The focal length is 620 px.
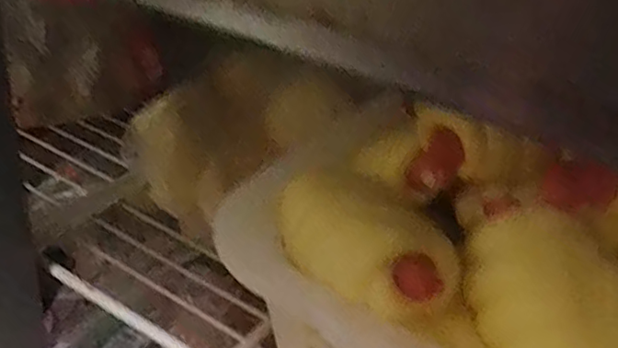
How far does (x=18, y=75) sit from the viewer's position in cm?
50.8

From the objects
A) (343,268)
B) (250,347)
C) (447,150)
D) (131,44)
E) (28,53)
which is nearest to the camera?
(343,268)

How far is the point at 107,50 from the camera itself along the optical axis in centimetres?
55.6

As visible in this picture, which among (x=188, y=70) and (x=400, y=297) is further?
(x=188, y=70)

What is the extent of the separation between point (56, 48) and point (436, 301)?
0.402 m

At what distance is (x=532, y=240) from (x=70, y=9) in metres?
0.398

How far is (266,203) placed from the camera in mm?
301

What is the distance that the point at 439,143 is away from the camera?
0.924ft

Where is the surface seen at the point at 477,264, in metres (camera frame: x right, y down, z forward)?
(0.068, 0.036, 0.250)

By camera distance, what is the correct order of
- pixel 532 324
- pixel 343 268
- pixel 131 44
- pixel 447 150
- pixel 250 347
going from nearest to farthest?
1. pixel 532 324
2. pixel 343 268
3. pixel 447 150
4. pixel 250 347
5. pixel 131 44

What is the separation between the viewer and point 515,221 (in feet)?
0.803

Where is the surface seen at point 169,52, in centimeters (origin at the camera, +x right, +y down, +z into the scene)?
(-13.3, -11.5, 59.4)

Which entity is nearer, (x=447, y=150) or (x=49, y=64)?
(x=447, y=150)

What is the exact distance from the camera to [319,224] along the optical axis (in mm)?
270

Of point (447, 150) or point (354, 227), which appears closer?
point (354, 227)

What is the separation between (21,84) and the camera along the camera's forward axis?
1.707ft

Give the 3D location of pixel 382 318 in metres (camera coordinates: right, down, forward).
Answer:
(0.028, 0.056, 0.242)

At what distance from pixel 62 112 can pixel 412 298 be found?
443mm

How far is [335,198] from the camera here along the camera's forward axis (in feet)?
0.898

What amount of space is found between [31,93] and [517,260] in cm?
44.6

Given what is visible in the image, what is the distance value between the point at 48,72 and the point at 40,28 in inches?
2.27

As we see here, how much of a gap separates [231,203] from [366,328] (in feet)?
0.287

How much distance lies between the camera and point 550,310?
0.222 metres
